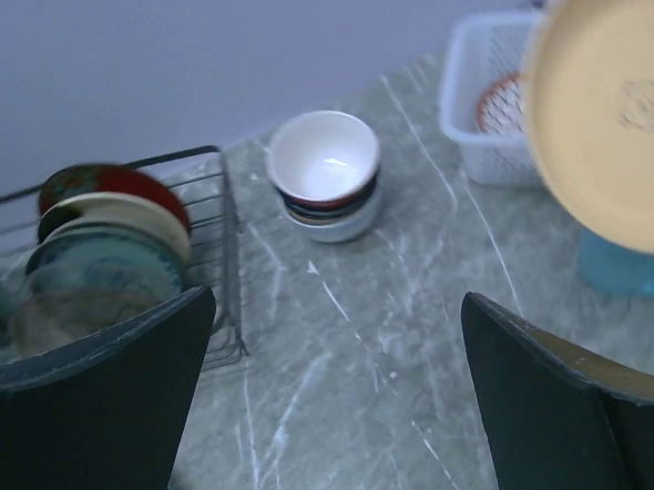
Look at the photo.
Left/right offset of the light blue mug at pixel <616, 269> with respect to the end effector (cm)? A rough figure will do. Right 24 centimetres.
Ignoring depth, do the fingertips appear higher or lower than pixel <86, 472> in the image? Higher.
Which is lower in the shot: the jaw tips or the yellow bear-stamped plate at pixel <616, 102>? The jaw tips.
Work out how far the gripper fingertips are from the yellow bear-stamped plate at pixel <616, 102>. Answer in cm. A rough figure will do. ~26 centimetres.
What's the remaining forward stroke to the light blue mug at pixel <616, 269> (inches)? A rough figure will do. ~6 inches.
